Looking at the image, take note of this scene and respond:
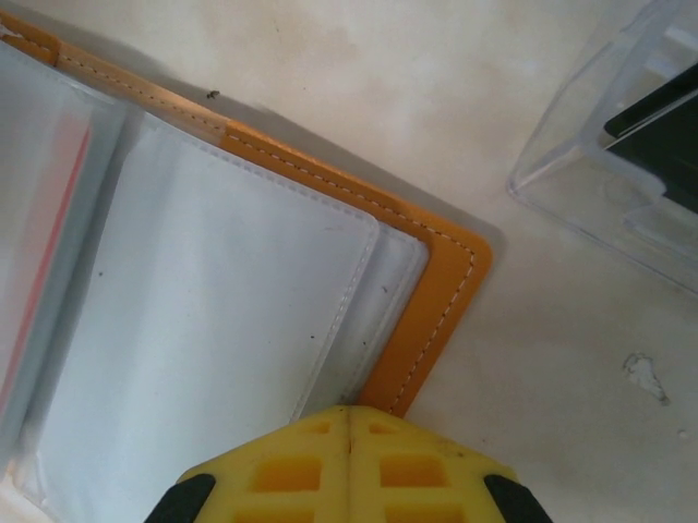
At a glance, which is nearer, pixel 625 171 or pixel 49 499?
pixel 625 171

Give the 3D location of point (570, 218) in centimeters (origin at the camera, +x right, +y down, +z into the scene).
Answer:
(4.3, -0.9, 8.4)

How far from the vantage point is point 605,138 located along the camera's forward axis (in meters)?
0.080

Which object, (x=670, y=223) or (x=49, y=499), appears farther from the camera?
(x=49, y=499)

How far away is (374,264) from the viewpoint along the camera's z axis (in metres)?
0.083

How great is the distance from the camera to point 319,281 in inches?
3.30

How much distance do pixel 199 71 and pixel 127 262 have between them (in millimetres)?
43

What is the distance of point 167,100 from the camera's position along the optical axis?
0.291 ft

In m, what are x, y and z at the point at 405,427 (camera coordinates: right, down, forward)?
(0.010, 0.030, 0.079)

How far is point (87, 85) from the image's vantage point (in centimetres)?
9.0

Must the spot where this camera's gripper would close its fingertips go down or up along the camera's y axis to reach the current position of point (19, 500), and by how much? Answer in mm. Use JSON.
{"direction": "down", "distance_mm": 27}

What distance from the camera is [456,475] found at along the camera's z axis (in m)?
0.064

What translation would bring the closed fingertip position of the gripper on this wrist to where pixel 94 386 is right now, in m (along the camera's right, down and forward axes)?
(-0.058, -0.008, 0.002)

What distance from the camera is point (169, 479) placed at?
0.314 feet

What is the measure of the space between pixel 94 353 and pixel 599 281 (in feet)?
0.353

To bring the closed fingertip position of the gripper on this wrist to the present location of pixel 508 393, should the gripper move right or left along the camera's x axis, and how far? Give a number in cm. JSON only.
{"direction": "right", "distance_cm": 3.3}

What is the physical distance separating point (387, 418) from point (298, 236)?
0.128ft

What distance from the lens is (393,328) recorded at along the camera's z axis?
0.288 feet

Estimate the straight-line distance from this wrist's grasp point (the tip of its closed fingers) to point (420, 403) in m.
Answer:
0.016

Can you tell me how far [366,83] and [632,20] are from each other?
4.9 cm

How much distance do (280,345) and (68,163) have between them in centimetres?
5.6

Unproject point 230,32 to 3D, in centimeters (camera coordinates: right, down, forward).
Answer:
(-2.5, -4.8, 8.8)

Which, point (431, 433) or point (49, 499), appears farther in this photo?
point (49, 499)

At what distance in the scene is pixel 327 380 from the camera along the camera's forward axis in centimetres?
8.9

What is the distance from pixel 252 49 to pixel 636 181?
0.263 feet
